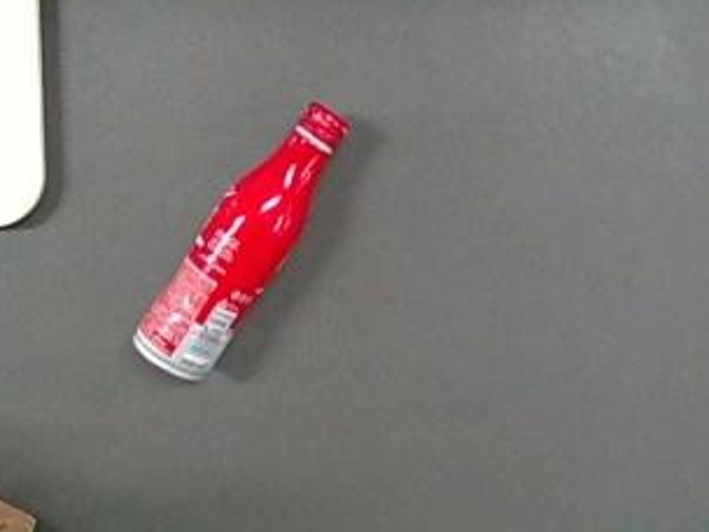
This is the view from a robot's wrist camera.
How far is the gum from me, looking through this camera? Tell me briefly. I can't tell, because I don't see any gum.
